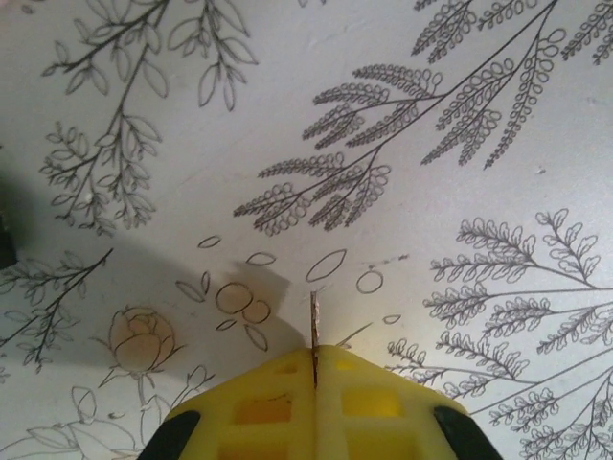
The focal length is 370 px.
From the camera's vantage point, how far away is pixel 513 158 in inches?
3.16

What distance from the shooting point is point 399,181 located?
8.1 centimetres

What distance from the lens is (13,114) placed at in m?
0.073

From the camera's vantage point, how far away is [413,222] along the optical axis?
3.31 inches

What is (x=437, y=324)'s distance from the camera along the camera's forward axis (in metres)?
0.093

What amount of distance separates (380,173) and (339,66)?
23 mm

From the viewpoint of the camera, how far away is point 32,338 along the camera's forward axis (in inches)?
3.53

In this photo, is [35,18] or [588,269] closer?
[35,18]

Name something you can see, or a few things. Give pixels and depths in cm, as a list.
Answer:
- key [314,321]: 9.1 cm

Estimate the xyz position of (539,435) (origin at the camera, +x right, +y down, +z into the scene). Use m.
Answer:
(0.066, 0.059, 0.107)

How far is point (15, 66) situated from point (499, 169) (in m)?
0.100

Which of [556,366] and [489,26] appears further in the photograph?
[556,366]

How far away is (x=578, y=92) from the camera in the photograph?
0.076 metres

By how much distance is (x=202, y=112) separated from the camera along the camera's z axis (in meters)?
0.075

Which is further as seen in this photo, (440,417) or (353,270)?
(353,270)

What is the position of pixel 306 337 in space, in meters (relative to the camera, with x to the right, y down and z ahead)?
(-0.001, 0.027, 0.093)

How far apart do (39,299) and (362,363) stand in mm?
76

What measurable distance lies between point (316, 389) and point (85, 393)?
65 millimetres
